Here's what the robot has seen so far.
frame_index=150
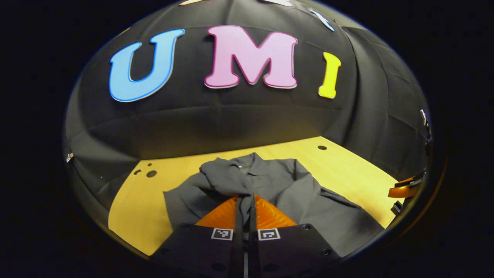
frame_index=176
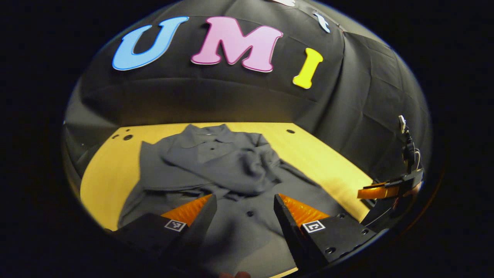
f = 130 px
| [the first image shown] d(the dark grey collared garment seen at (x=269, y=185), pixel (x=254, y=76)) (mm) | 405 |
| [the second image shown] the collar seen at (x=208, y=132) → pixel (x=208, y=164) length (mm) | 217 |
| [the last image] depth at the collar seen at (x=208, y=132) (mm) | 489 |
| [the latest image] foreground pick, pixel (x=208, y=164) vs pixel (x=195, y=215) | pixel (x=195, y=215) |
